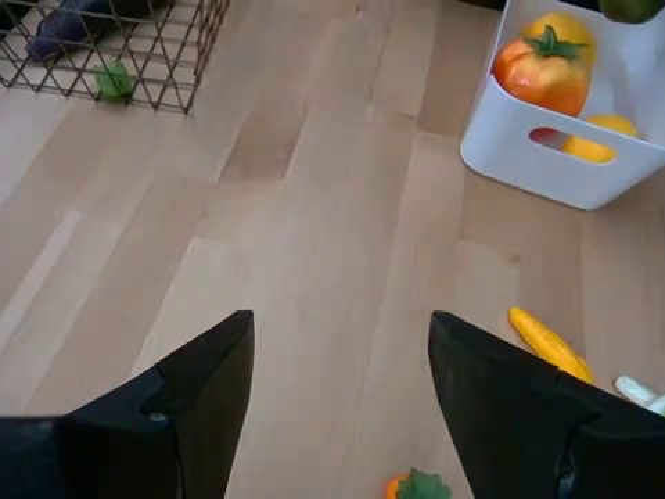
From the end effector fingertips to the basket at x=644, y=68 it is 44.2 centimetres.
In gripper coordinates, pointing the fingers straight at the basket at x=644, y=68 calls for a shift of 28.9 centimetres to the right and 7.6 centimetres up.
